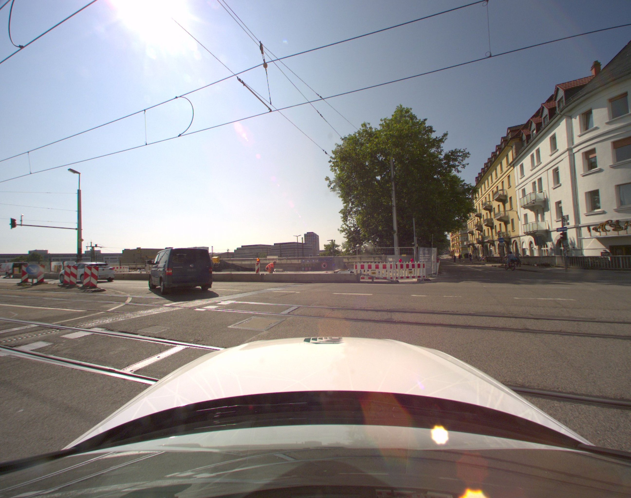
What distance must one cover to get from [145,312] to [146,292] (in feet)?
18.1

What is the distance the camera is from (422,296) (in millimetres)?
7895

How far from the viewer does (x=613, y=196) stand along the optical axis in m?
18.5

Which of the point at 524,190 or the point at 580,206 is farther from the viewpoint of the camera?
the point at 524,190

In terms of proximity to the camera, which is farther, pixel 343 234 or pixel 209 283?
pixel 343 234

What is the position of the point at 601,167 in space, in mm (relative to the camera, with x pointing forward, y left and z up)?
(19074, -22734, 6394)

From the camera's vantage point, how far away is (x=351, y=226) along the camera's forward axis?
27.6 meters

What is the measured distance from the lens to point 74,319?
578cm

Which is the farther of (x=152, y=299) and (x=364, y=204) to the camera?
(x=364, y=204)

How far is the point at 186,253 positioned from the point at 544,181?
117 feet

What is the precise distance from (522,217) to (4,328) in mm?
45567

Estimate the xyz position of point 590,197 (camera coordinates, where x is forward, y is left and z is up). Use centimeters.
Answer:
(2027, -2325, 425)

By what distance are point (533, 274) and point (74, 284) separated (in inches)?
1118

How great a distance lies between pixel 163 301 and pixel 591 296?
1371 cm

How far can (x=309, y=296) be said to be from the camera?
27.5 feet

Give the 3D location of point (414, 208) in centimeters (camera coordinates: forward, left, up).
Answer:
(2067, -827, 335)

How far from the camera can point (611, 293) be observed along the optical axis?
7651mm

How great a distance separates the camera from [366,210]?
22.7 metres

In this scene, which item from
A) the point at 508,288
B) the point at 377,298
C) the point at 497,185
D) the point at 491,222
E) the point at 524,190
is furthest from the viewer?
the point at 491,222

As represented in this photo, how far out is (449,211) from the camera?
20668 mm

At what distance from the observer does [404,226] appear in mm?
23117

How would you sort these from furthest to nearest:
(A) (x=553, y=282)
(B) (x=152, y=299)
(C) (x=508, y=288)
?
(A) (x=553, y=282)
(C) (x=508, y=288)
(B) (x=152, y=299)

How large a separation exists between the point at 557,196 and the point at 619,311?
87.0 feet
